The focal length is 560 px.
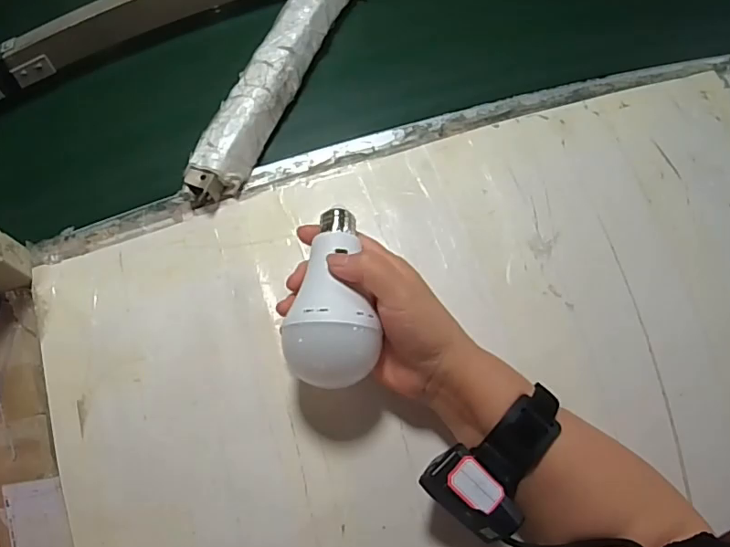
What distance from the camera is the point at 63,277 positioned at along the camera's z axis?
448mm

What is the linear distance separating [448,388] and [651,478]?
15.7 centimetres

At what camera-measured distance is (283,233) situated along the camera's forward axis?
46.1 cm

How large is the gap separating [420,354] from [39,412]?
0.322m

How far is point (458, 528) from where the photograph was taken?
1.225ft

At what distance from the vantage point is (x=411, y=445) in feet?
1.305

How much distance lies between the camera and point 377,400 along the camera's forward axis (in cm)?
40.7

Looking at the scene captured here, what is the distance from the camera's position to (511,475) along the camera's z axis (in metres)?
0.334

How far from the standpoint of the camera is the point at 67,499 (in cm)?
38.2

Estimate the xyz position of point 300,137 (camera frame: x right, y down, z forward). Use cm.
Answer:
(-5.6, -12.4, 50.1)

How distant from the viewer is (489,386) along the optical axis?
1.150 ft

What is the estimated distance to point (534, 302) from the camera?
42.9 centimetres

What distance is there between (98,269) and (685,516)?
1.635 ft

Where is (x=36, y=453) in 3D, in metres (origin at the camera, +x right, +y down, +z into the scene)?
(-0.273, 0.155, 0.397)

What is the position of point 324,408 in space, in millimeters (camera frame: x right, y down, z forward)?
(-28, 99, 404)
